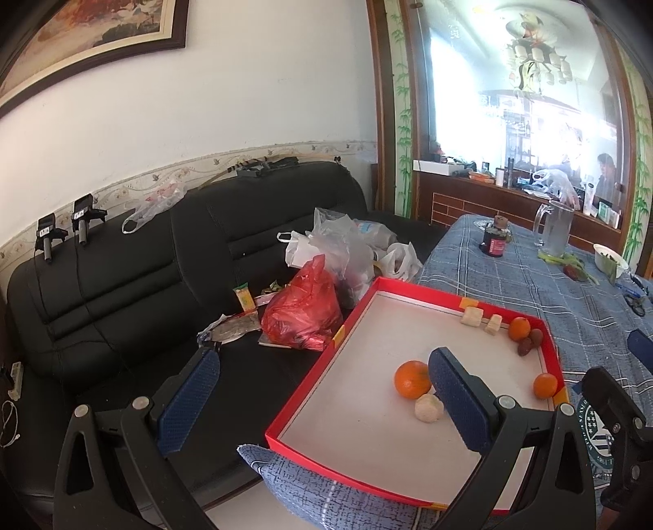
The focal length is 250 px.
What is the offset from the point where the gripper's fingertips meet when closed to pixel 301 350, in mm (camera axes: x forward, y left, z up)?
(583, 66, -180)

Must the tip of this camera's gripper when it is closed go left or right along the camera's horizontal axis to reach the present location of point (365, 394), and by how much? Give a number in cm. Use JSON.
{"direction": "right", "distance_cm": 3.7}

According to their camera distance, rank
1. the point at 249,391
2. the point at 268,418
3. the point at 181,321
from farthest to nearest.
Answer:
the point at 181,321
the point at 249,391
the point at 268,418

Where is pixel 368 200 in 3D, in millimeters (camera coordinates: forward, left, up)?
(1758, -322, 554)

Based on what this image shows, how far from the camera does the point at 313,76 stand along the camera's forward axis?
1145 mm

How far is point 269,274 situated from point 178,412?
0.94m

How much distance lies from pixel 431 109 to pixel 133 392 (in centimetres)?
195.0

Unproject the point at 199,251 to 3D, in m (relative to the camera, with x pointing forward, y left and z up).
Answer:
(0.824, 0.445, 0.090)

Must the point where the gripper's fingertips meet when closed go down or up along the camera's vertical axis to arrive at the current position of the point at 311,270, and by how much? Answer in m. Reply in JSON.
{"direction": "up", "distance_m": 0.052}

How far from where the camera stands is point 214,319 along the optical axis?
0.84 m

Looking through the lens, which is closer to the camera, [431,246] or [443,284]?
[443,284]

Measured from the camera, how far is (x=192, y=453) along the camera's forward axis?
41.8 centimetres

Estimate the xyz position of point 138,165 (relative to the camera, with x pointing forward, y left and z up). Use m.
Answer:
(0.765, 0.776, 0.463)

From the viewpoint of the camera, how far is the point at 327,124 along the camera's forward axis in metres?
1.35

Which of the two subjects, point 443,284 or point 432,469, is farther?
point 443,284

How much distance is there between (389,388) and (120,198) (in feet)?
3.74

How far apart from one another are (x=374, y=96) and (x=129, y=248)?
1.82 meters

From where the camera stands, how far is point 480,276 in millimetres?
403

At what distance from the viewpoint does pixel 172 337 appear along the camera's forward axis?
748 millimetres

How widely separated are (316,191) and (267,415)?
985mm

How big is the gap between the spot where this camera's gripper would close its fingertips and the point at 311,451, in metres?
0.10

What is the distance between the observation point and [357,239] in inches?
32.07

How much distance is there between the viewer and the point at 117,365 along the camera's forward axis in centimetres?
61.1

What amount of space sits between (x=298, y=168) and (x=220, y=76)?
63.8cm

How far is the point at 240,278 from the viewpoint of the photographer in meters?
0.91

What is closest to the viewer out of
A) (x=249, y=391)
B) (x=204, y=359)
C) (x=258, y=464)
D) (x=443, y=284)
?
(x=204, y=359)

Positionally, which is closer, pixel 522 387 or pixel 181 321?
pixel 522 387
